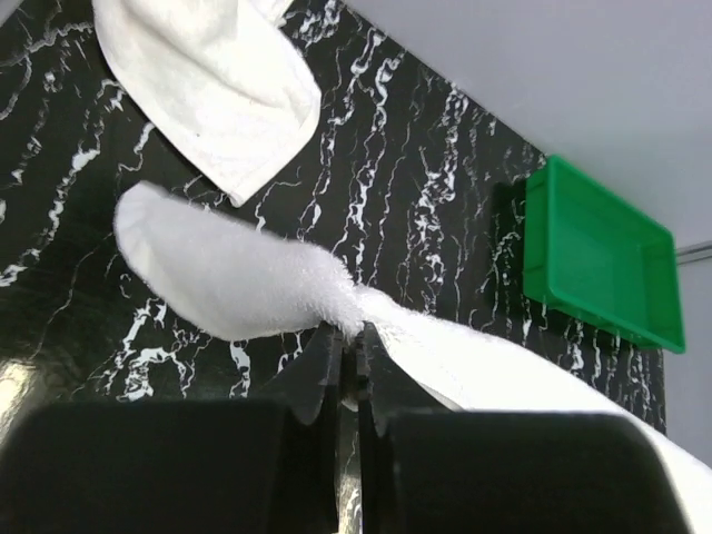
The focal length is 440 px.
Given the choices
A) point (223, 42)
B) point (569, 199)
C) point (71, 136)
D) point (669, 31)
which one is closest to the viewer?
point (71, 136)

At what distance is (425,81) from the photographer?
67.6cm

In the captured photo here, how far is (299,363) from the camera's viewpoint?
0.320 ft

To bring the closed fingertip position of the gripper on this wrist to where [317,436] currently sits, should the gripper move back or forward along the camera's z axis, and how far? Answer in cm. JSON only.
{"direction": "back", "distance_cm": 10.6}

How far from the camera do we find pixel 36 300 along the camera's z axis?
0.361m

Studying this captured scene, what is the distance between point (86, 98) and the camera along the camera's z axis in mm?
419

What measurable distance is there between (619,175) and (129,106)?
80.7 centimetres

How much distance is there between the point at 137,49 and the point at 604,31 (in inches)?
22.86

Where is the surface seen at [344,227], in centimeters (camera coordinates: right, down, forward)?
(-1.6, -5.4, 53.5)

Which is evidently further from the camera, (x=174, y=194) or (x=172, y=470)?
(x=174, y=194)

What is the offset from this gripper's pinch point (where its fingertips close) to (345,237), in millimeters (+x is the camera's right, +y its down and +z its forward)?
(-13, -60, 383)

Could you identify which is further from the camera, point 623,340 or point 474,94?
point 623,340

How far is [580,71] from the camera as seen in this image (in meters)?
0.635

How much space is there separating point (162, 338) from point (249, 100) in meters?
0.277

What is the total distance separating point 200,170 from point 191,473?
1.535 feet

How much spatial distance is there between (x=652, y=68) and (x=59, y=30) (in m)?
0.733

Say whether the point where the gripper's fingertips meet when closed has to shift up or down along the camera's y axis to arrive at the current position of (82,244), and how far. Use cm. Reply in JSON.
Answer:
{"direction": "up", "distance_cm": 4.4}

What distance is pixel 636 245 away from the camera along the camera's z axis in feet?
2.866

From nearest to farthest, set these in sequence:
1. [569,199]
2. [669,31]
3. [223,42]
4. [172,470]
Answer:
[172,470] → [223,42] → [669,31] → [569,199]

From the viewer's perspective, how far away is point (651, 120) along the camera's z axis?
26.81 inches

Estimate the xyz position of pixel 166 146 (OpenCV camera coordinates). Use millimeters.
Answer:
(-199, -130, 447)

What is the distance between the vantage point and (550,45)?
610 millimetres

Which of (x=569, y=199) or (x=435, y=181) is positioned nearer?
(x=435, y=181)

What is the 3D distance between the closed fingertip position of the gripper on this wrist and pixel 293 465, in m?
0.105

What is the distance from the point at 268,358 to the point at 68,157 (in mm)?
269

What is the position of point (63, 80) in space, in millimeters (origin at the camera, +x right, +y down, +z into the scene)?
(-282, -183, 412)

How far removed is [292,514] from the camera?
0.152ft
